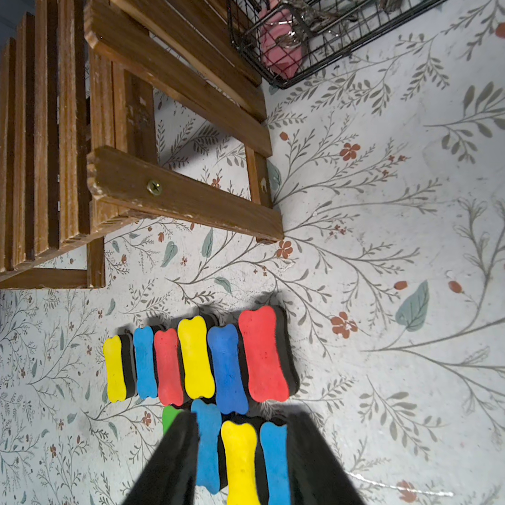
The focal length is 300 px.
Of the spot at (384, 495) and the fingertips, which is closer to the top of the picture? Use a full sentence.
The fingertips are closer to the top edge than the spot at (384, 495).

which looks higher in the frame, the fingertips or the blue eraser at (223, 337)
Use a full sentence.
The blue eraser at (223, 337) is higher in the frame.

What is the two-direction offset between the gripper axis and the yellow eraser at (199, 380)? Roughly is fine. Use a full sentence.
It's 4 cm left and 14 cm down in the gripper's frame.

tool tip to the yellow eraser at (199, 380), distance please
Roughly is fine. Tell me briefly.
About 21 cm.

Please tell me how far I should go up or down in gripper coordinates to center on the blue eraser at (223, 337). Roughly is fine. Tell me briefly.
The gripper should go 10 cm down.

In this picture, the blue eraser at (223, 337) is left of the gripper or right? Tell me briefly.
From what I can see, left.

